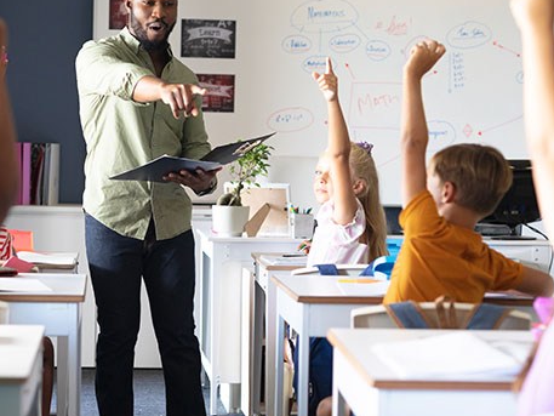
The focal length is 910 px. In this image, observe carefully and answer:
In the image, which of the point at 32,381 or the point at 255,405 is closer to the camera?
the point at 32,381

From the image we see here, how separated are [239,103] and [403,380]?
399cm

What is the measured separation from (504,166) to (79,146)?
139 inches

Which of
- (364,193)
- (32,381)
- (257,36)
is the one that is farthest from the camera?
(257,36)

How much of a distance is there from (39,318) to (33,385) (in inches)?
32.0

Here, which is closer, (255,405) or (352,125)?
(255,405)

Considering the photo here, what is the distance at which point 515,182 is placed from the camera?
418 centimetres

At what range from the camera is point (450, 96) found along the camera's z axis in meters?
5.38

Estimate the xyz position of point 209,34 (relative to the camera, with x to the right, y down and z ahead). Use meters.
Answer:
(-0.39, -0.99, 5.21)

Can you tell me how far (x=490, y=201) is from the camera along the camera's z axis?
2186mm

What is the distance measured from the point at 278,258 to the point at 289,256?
0.09 metres

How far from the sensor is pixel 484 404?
1.40m

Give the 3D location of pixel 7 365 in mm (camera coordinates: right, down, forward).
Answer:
(-421, 247, 1410)

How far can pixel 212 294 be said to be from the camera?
12.9 feet

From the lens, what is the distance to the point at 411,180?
204 centimetres

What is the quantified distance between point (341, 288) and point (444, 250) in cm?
46

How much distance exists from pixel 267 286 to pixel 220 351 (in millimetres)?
896

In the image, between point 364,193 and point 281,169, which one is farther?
point 281,169

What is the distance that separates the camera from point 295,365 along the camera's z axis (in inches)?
107

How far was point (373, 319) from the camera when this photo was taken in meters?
1.94

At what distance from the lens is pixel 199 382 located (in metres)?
3.07

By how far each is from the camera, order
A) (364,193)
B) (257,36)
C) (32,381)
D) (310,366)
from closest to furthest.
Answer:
(32,381), (310,366), (364,193), (257,36)

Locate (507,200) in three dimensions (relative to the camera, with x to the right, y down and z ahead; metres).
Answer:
(1.06, -0.03, 4.20)
